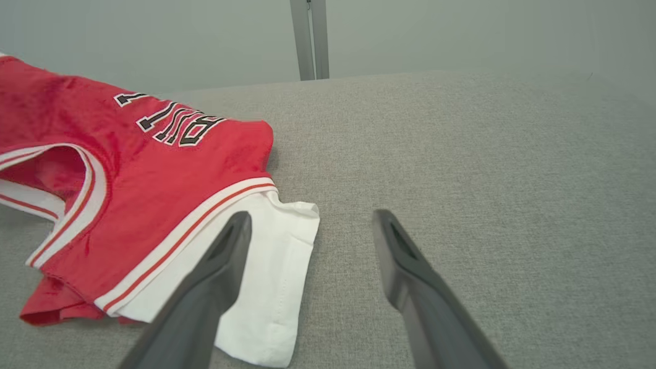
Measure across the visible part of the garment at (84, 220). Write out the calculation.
Physical size ≈ 21.6 cm
Opposite edges: (49, 323), (129, 91)
Size in pixels = √((129 − 49)² + (323 − 91)²) = 245 px
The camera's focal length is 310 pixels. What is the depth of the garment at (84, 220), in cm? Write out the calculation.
Distance from the camera = focal length × physical size ÷ size in pixels = 310 × 21.6 ÷ 245 = 27.3 cm
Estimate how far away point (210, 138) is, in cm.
28.3
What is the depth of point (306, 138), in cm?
33.6
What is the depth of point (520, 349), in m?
0.179
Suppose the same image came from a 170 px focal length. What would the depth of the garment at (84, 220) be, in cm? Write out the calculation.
Distance from the camera = focal length × physical size ÷ size in pixels = 170 × 21.6 ÷ 245 = 15.0 cm
